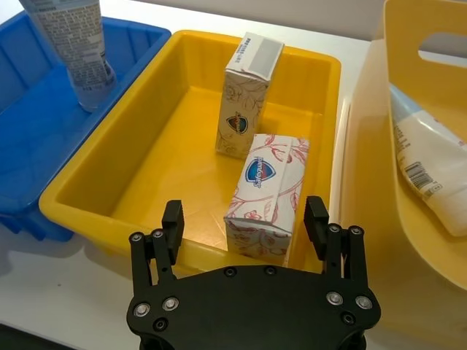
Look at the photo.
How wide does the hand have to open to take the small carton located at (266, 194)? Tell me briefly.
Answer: The small carton located at (266, 194) measures 32mm across.
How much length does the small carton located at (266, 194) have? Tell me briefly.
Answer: The span of the small carton located at (266, 194) along its longest direction is 72mm.
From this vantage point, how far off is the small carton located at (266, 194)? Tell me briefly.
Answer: The depth of the small carton located at (266, 194) is 144mm.
